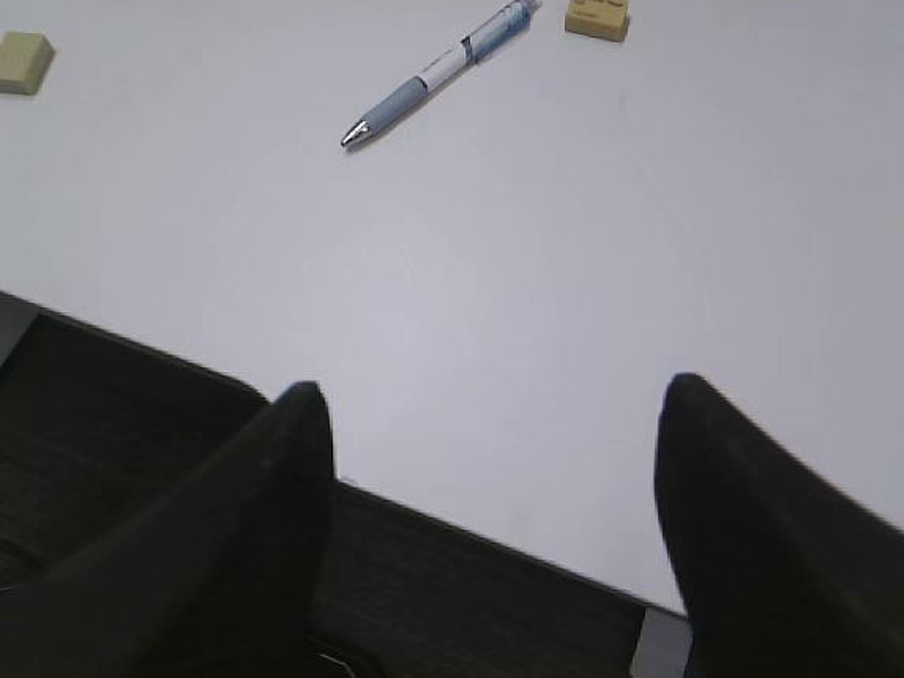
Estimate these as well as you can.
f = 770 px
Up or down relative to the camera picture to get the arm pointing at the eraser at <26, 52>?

Up

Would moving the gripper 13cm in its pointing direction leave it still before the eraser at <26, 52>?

Yes

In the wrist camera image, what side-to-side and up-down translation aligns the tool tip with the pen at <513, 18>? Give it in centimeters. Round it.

Right: 1cm, up: 3cm

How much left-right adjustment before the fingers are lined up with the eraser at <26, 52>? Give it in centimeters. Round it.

Left: 24cm

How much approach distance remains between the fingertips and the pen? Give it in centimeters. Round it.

35cm

